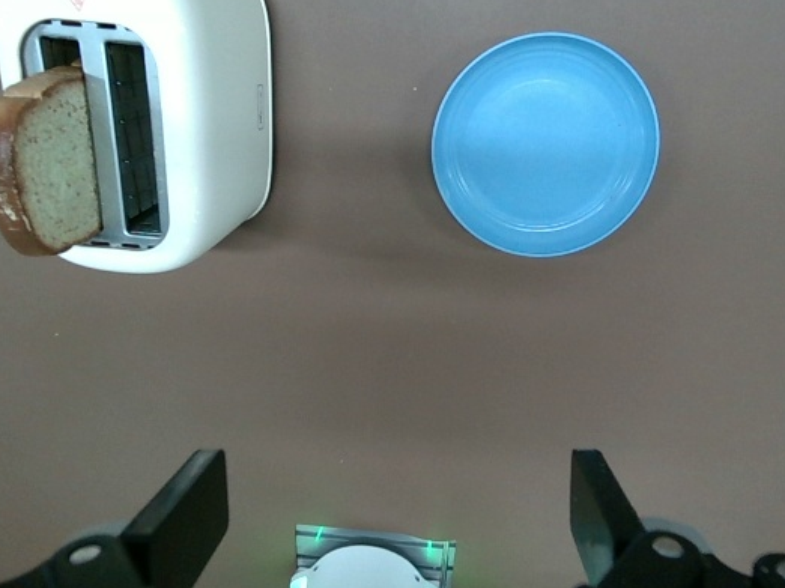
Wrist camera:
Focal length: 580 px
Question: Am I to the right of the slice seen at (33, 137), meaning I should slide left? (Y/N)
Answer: Y

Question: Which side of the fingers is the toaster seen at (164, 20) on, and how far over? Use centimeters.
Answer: 15.9cm to the left, more or less.

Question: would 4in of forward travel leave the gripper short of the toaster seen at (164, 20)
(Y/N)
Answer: Y

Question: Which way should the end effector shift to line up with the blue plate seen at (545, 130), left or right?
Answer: It's right for the blue plate seen at (545, 130).

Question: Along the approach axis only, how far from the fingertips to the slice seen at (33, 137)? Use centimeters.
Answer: Close to 17.8cm.

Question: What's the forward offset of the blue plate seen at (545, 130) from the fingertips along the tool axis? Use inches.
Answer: 14.6in along the approach axis.

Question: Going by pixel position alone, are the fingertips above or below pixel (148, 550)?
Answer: The fingertips appear above pixel (148, 550) in the frame.

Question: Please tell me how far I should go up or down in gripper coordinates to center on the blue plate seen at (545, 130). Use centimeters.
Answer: Move 13.0cm up.

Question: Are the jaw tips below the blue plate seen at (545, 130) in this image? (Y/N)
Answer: Y.

